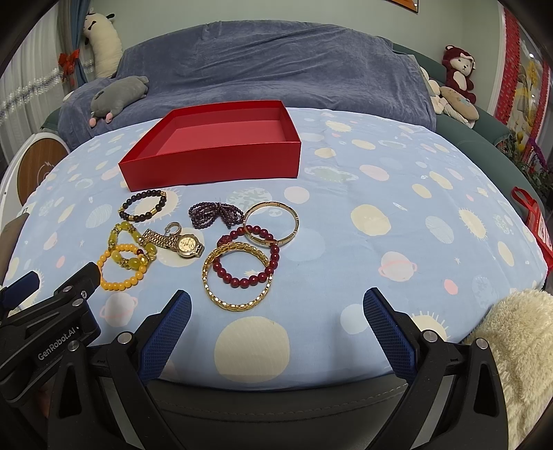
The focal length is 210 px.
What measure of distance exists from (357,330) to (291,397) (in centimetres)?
6.8

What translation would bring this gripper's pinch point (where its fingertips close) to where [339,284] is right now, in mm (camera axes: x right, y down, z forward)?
(49, 5, 37)

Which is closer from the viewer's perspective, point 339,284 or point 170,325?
point 170,325

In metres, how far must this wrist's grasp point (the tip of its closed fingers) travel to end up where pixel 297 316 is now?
0.034

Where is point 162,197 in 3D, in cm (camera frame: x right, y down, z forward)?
(-14.1, -4.3, 23.2)

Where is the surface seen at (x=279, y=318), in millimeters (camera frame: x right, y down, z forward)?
(2, 62, 147)

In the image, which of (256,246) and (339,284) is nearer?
(339,284)

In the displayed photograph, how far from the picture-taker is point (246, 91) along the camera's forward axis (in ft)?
2.738

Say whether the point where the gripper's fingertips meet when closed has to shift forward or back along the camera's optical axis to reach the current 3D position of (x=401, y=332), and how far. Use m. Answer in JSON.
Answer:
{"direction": "back", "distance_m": 0.060}

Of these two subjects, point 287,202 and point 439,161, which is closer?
point 287,202

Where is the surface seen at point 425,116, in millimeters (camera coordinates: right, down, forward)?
(863, -676, 888)

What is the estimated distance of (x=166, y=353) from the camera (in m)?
0.076

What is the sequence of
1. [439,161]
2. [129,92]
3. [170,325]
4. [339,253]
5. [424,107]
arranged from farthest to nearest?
[424,107] → [129,92] → [439,161] → [339,253] → [170,325]

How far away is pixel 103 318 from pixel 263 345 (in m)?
0.143

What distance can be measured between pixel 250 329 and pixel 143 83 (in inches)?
60.89

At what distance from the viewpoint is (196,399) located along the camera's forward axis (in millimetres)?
104

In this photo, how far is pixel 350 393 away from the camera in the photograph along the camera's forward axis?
110 millimetres

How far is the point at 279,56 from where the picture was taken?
976 mm

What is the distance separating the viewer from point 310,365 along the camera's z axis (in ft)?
0.407

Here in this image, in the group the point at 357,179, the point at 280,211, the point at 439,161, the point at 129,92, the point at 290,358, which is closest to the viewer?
the point at 290,358

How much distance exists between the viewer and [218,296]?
159 millimetres

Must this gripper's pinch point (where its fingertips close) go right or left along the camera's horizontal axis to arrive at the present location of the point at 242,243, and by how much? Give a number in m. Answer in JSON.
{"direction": "left", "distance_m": 0.031}

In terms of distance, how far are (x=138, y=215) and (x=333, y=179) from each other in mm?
250

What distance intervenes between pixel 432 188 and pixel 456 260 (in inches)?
5.89

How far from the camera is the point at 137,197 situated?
0.779 feet

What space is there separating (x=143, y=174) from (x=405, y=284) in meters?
0.321

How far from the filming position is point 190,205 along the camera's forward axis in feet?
0.756
